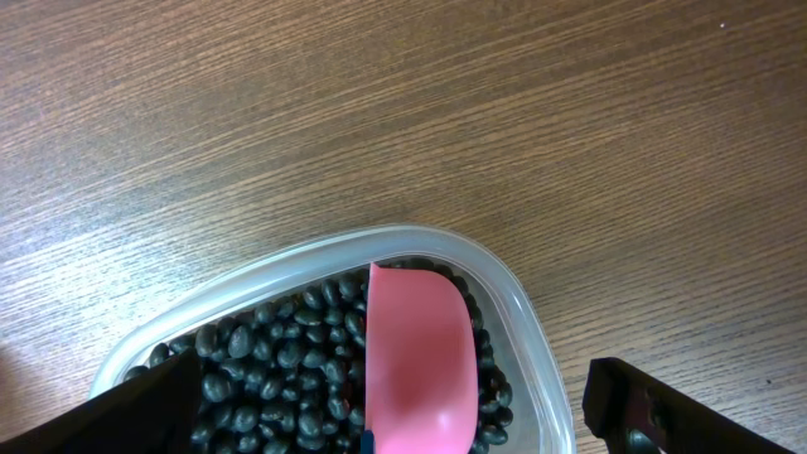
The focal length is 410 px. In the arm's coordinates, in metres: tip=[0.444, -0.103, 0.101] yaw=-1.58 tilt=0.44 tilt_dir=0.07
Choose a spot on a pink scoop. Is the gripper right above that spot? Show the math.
Pink scoop: pixel (433, 342)
Where the gripper would land: (403, 335)
Offset right in the picture ≈ 0.010 m
Offset up in the picture ≈ -0.002 m
Picture right, in the arm's axes = (cos(yaw), sin(yaw)) = (cos(-1.58), sin(-1.58)) = (-0.009, -1.000)
Picture up, in the arm's axes = (-sin(yaw), cos(yaw)) = (1.000, -0.009)
Move = offset right · picture right + offset up · picture up = 0.010 · (-0.009, -1.000) + (-0.002) · (1.000, -0.009) = (-0.002, -0.010) m
Goal = tip + move = (0.444, -0.103) + (-0.002, -0.010) = (0.442, -0.113) m
Distance to move = √((-0.002)² + (-0.010)²) = 0.010 m
Lined up (within 0.02 m)? 0.010 < 0.02, so yes
